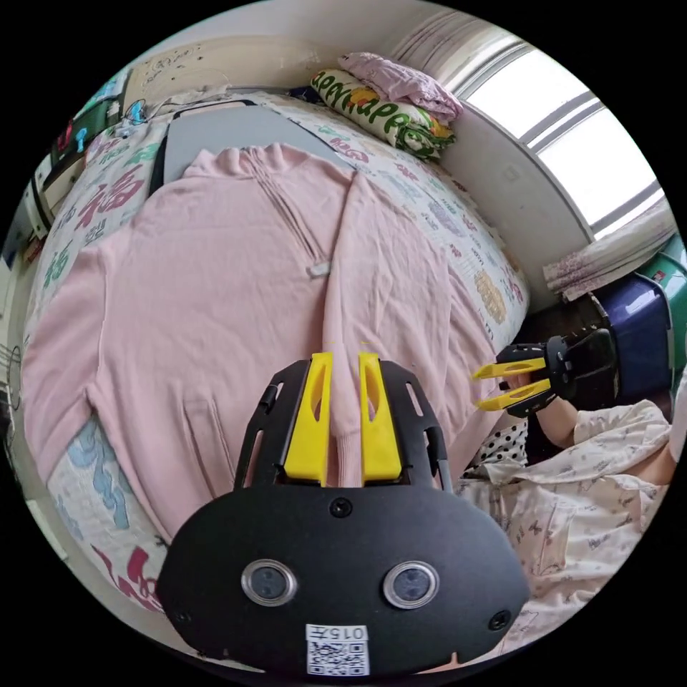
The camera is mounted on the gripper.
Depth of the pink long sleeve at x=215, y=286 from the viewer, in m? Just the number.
0.233

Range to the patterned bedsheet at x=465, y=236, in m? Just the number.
0.703

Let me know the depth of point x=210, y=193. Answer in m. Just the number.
0.264

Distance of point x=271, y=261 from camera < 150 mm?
No

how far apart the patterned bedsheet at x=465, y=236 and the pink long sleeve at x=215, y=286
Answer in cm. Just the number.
93.9

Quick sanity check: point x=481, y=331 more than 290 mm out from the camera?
Yes

